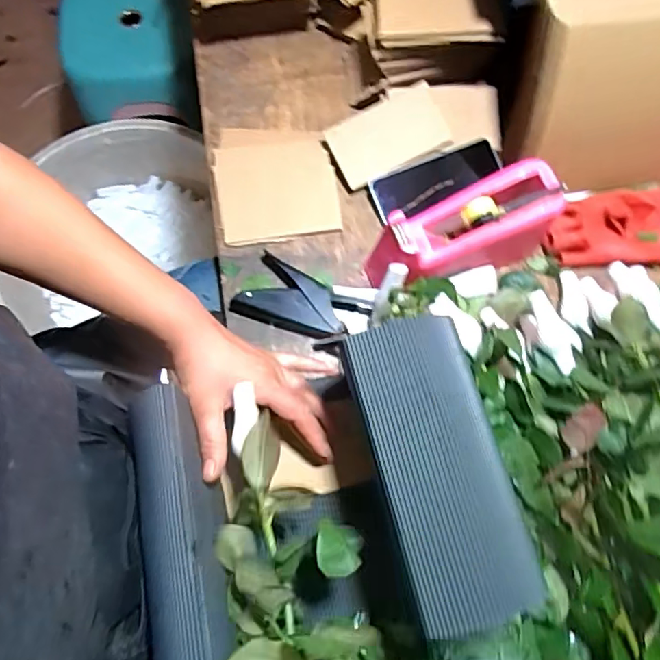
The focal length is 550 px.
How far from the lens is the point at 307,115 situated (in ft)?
2.24

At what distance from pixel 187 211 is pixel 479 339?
0.93 m

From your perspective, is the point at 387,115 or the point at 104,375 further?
the point at 387,115

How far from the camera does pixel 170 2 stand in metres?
1.05

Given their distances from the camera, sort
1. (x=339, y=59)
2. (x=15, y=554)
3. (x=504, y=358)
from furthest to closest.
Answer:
(x=339, y=59) → (x=504, y=358) → (x=15, y=554)

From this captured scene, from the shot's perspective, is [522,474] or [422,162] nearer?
[522,474]

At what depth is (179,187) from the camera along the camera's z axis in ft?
4.39

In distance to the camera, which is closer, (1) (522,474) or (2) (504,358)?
(1) (522,474)

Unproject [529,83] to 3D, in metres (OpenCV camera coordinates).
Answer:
(0.216, -0.267, 0.573)

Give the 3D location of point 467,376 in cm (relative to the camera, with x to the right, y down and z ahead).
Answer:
(10.8, 3.6, 42.7)

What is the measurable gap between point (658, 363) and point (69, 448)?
507 millimetres

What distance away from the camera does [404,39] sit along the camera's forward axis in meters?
0.58

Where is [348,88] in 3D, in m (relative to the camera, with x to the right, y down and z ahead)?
(0.024, -0.310, 0.688)

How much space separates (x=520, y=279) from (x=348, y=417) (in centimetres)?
25.9

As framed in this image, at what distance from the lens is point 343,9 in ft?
2.16

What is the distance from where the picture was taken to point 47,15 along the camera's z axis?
5.651ft

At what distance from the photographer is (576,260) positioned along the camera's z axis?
620 millimetres

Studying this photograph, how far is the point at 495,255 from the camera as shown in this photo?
0.59 m

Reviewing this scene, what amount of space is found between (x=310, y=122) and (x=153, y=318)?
0.36m

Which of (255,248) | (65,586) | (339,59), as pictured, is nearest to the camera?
(65,586)

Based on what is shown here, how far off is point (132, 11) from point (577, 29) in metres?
0.96

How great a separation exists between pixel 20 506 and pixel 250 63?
623mm

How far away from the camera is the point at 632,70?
543mm
